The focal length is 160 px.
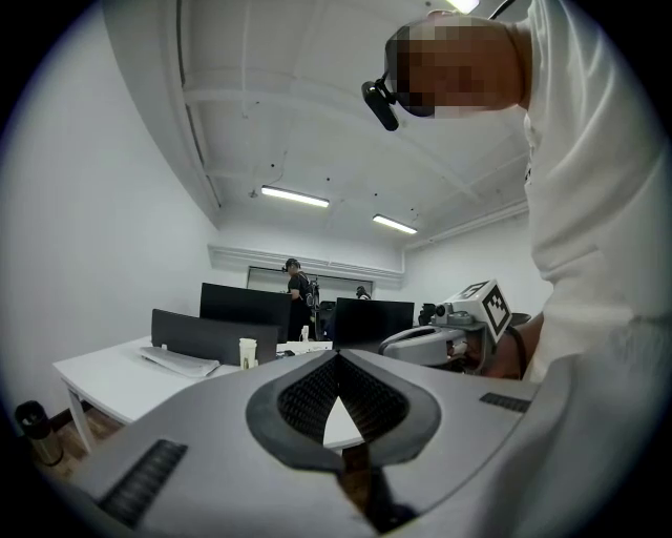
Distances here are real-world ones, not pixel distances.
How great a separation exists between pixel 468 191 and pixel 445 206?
0.767 m

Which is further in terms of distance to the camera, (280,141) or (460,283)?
(460,283)

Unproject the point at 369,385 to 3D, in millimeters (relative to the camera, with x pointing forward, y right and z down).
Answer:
(71, 16, 61)

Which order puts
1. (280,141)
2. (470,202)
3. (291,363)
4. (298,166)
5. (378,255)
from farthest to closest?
(378,255)
(470,202)
(298,166)
(280,141)
(291,363)

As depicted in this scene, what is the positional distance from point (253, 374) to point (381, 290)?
16.486 ft

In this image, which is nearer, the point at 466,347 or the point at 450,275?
the point at 466,347

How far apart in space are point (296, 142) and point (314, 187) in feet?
3.643

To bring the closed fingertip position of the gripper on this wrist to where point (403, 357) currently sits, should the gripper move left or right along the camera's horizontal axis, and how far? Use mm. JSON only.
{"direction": "right", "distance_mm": 67}

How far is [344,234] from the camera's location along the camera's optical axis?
4.463 metres

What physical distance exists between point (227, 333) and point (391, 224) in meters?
3.395

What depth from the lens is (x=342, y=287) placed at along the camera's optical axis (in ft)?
15.571

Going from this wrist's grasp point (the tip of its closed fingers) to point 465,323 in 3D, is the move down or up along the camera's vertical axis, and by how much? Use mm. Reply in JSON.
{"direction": "down", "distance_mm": 21}

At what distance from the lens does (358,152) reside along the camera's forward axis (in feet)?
7.532

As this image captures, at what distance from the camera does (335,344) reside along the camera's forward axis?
81.5cm

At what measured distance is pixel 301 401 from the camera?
6.3 cm

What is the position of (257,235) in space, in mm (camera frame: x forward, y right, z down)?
(3689, -2024, -810)

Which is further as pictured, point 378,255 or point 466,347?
point 378,255

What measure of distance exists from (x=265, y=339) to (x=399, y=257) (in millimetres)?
4826

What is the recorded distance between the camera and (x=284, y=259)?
3673 mm

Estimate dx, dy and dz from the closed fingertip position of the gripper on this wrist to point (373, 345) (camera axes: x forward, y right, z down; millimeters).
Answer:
(798, 209, 425)

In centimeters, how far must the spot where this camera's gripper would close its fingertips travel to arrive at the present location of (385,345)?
10.2

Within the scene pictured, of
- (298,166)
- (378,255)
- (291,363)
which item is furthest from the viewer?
(378,255)

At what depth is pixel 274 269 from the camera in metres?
4.114

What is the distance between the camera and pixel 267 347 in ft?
2.733

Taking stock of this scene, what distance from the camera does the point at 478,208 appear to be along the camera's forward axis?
9.123 ft

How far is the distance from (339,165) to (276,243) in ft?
7.765

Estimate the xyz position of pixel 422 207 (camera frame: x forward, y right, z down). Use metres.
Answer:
(3.476, 2.076, -1.488)
